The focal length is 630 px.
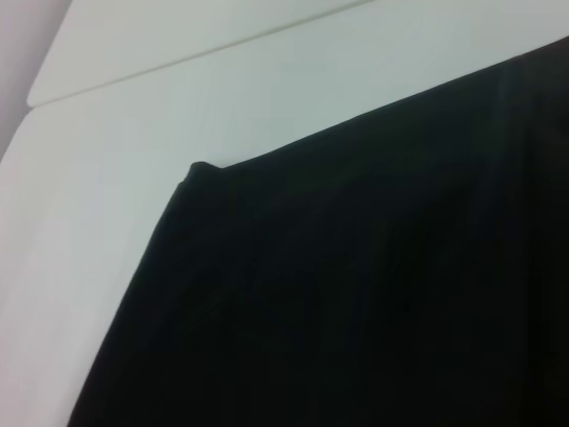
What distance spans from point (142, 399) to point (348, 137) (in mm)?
184

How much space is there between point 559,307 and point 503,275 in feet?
0.09

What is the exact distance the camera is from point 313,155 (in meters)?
0.36

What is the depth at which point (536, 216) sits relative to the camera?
0.817 feet

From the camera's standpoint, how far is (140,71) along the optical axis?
573mm

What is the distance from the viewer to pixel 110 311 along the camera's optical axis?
0.43m

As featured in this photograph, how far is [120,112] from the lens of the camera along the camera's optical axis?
0.56 metres

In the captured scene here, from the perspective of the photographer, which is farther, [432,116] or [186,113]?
[186,113]

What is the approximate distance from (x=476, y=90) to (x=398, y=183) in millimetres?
57

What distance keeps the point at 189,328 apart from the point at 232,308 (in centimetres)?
3.2

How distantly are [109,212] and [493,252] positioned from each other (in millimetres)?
325

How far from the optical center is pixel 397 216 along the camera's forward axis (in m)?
0.30

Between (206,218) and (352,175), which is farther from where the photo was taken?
(206,218)

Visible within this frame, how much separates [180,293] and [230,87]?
0.532 feet

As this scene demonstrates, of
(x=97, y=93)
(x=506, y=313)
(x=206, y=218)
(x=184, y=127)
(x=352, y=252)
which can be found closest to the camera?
(x=506, y=313)

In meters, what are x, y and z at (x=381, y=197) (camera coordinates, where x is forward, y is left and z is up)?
(0.309, -0.048, 0.008)

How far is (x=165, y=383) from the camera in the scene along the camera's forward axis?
0.35 metres

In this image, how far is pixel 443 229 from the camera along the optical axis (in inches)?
10.88

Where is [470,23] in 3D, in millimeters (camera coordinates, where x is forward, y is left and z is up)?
(324, -96, 99)

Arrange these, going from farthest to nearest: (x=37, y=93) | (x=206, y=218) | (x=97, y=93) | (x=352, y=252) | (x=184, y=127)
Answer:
(x=37, y=93) > (x=97, y=93) > (x=184, y=127) > (x=206, y=218) > (x=352, y=252)

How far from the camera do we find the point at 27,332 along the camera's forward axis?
0.50 m

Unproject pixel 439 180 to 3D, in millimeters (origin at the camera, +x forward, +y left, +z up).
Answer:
(290, -72, 15)
